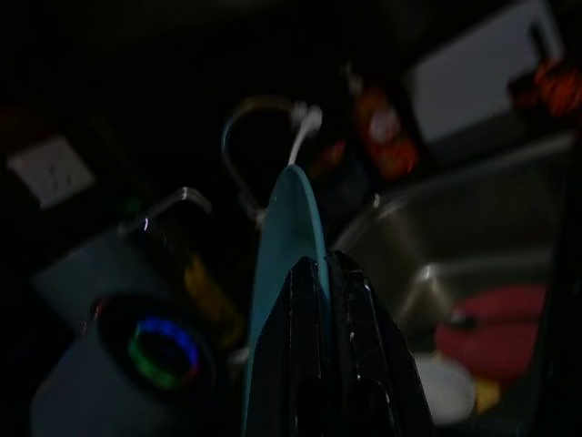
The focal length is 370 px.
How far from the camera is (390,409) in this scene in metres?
0.063

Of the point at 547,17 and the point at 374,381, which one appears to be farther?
the point at 547,17

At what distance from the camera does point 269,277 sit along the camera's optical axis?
22.3 centimetres

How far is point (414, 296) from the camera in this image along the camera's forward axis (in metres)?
0.697

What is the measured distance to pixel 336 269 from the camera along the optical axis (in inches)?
3.56

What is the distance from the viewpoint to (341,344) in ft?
0.236

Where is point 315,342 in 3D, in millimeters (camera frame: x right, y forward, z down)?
(4, 72, 25)

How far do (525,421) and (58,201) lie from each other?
56.4 centimetres

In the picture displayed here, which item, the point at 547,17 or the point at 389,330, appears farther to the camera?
the point at 547,17

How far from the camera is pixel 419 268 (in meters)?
0.740

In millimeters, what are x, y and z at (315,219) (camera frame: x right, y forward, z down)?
(6, 111, 2)

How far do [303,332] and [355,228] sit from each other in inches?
26.61

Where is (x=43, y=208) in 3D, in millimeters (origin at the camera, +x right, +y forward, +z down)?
(-343, 496, -6)

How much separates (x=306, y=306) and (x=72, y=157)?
556mm

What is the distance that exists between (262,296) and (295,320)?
15.8 centimetres

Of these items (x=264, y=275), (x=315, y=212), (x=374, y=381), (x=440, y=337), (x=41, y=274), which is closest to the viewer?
(x=374, y=381)

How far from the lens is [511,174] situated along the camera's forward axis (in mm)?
603

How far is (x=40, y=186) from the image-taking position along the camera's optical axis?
0.500m

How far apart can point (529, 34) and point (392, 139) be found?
286 millimetres

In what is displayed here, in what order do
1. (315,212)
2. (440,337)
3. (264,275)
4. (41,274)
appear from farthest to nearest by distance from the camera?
(440,337)
(41,274)
(264,275)
(315,212)

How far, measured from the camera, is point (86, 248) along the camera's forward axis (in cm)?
40.9

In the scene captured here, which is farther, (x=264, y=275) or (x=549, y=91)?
(x=549, y=91)
